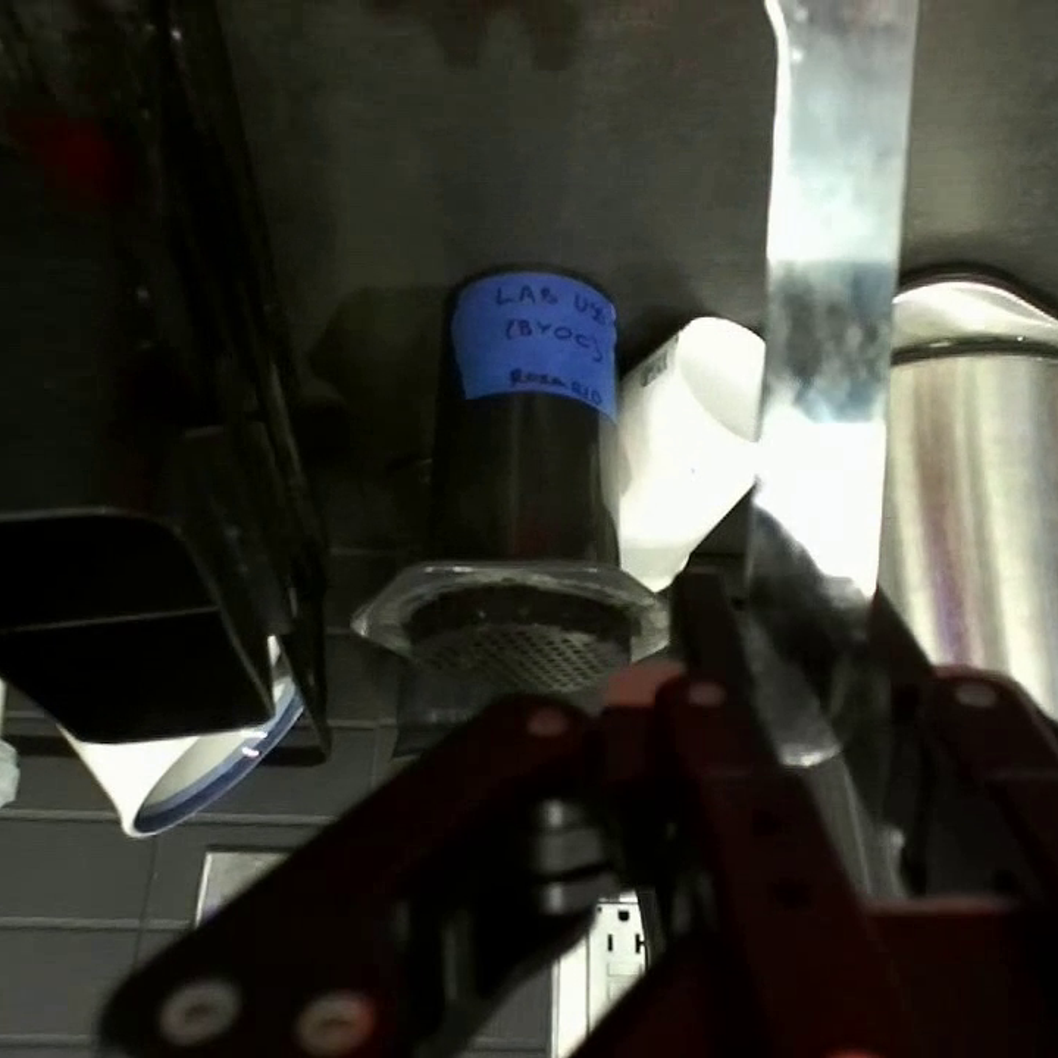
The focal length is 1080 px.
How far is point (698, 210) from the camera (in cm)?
34.2
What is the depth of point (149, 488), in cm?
19.4
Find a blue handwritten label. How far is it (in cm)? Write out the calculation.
Position in the image: (535, 325)
Edge pixels: (451, 328), (615, 351)
Apparent size = sqrt((615 - 451)**2 + (351 - 328)**2) = 166 px
Actual size ~ 5.6 cm
Distance from the camera = focal length * actual size / apparent size = 1080 * 5.6 / 166 = 36.4 cm
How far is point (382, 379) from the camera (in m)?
0.425
